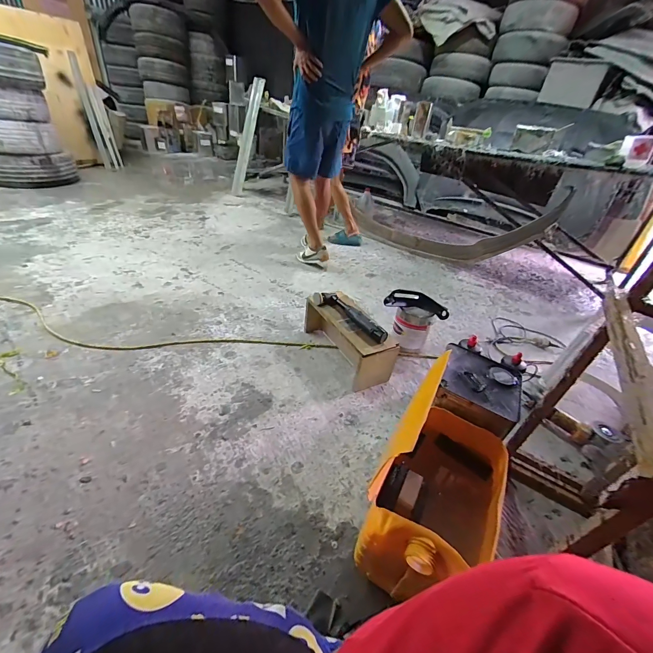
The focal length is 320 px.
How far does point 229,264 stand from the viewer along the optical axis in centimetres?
204.5

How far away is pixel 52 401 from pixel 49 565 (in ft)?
1.808

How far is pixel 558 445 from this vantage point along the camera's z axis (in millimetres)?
1129

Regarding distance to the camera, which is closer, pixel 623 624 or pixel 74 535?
pixel 623 624

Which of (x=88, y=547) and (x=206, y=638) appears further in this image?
(x=88, y=547)

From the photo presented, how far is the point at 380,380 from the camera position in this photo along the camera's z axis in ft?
4.210

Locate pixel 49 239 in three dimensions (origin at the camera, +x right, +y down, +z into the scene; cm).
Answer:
(-179.5, -56.4, 206.5)

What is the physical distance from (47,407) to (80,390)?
100mm

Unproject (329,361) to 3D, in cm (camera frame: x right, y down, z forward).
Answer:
(1.3, 15.2, 137.8)

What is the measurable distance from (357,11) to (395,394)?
1853 millimetres

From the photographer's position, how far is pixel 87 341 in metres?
1.346

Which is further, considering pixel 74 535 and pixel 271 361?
pixel 271 361

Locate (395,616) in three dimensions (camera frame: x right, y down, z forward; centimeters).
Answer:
(4.9, 20.6, 22.6)

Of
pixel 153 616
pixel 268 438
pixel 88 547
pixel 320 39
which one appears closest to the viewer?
pixel 153 616

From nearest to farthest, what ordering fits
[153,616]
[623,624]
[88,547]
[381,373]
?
[623,624]
[153,616]
[88,547]
[381,373]

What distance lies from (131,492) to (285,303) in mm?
1077

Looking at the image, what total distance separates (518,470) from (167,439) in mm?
1115

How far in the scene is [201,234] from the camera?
2.396m

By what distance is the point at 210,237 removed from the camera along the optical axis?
2382 mm

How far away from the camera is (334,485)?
3.076ft

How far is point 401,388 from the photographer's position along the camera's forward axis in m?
1.286

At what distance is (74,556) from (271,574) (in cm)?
46.2

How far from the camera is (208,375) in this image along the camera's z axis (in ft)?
4.073
